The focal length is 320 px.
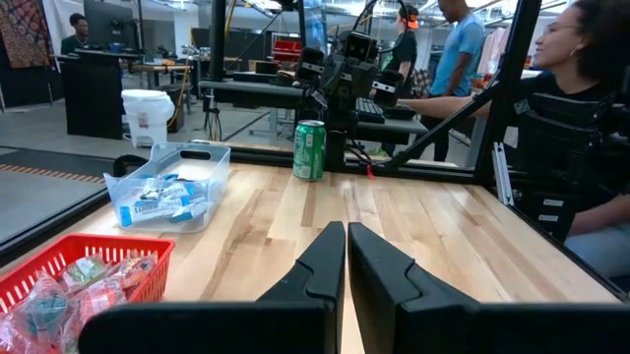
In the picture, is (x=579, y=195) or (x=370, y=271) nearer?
(x=370, y=271)

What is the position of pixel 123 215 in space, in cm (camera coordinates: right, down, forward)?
(-26.0, 4.8, 42.4)

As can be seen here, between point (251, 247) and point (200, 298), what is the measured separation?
10.0 centimetres

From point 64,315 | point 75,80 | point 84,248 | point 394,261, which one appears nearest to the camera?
point 394,261

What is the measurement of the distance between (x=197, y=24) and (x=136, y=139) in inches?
61.75

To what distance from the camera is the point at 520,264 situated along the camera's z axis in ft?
1.37

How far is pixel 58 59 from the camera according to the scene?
3.01 meters

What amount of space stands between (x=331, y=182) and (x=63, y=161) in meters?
3.03

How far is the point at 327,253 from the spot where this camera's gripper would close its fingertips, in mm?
31

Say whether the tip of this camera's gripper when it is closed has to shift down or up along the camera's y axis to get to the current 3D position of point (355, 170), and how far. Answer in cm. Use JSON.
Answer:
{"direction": "up", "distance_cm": 3.9}

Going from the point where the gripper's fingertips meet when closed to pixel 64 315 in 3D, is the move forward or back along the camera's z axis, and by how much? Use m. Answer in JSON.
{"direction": "forward", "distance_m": 0.117}

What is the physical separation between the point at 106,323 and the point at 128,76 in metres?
4.03

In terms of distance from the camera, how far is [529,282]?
1.257 feet

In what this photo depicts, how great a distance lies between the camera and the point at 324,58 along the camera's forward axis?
581mm

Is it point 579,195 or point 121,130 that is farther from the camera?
point 121,130

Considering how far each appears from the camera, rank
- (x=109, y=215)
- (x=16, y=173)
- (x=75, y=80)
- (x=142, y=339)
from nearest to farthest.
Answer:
(x=142, y=339) → (x=109, y=215) → (x=16, y=173) → (x=75, y=80)

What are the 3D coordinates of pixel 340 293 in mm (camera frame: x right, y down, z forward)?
(4, 23, 64)

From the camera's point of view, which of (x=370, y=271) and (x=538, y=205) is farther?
(x=538, y=205)

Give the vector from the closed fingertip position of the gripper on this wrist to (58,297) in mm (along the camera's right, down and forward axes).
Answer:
(-205, 69, 127)

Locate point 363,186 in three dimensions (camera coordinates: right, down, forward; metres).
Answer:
(0.090, 0.013, 0.630)

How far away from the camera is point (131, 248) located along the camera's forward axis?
1.047ft

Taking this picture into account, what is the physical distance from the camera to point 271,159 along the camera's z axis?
2.343 ft

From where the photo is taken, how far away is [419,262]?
1.331 ft

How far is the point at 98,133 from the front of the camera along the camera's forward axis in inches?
129.01

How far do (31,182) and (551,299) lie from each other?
10.067 feet

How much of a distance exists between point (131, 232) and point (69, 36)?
3.87m

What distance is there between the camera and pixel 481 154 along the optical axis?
732 mm
